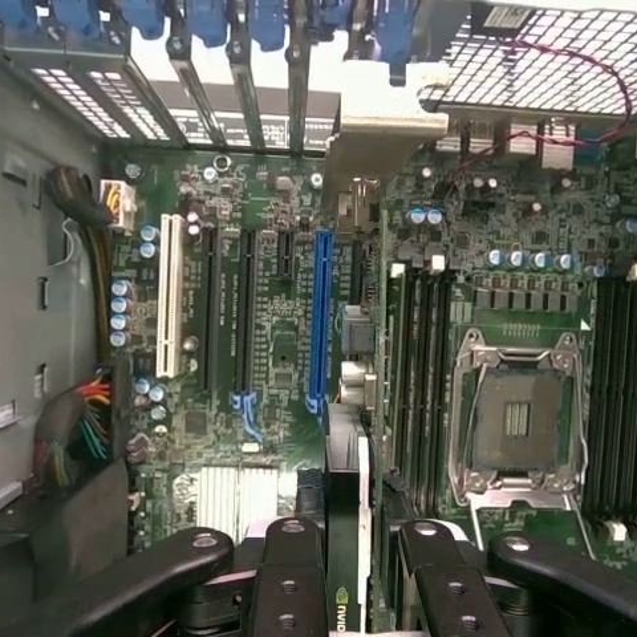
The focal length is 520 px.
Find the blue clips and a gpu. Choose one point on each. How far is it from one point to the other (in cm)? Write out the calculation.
Blue clips: pixel (267, 20), depth ≈ 16.7 cm
Gpu: pixel (348, 531), depth ≈ 12.8 cm
Difference in the image plane ≈ 15.1 cm
Depth difference = 16.7 - 12.8 = 3.9 cm
Distance = √(difference in the image plane² + depth difference²) = √(15.1² + 3.9²) = 15.6 cm
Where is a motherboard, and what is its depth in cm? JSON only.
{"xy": [272, 358], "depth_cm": 29.2}
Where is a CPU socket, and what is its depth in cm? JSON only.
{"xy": [515, 420], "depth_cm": 30.0}
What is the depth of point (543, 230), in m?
0.298
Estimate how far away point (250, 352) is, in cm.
28.9
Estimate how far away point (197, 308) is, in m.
0.287
